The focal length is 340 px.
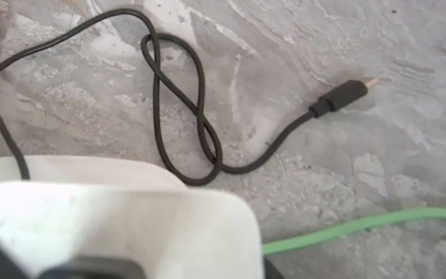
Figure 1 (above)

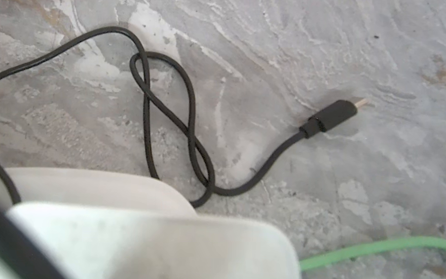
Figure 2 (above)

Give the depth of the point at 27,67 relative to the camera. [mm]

141 mm.

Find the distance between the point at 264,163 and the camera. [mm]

161 mm.

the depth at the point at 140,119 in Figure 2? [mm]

153 mm.

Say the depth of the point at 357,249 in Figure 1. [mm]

166 mm.

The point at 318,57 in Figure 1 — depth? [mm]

175 mm.

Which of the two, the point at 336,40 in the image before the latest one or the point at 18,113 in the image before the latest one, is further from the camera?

The point at 336,40 in the image before the latest one.

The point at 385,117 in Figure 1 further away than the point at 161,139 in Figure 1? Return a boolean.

True

